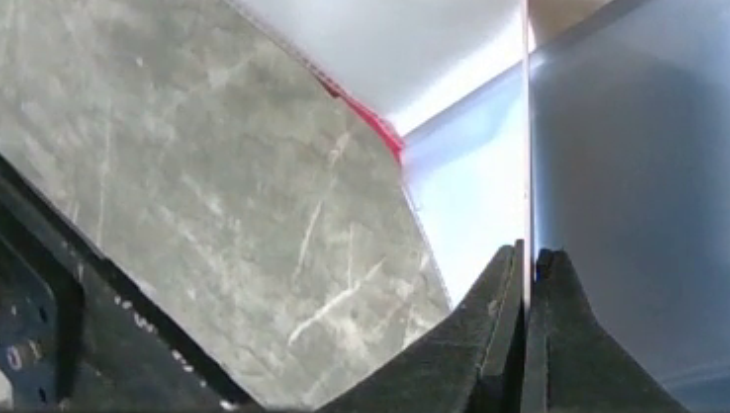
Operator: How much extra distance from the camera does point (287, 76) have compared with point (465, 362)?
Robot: 13.6 centimetres
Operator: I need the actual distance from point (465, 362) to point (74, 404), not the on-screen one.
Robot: 31.5 centimetres
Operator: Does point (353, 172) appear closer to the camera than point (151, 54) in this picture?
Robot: yes
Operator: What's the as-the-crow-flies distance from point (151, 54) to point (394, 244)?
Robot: 11.0 centimetres
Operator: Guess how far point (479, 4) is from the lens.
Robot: 16.1 centimetres
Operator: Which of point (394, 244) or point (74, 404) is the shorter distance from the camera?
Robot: point (394, 244)
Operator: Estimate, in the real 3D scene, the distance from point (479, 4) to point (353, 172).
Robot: 6.9 centimetres
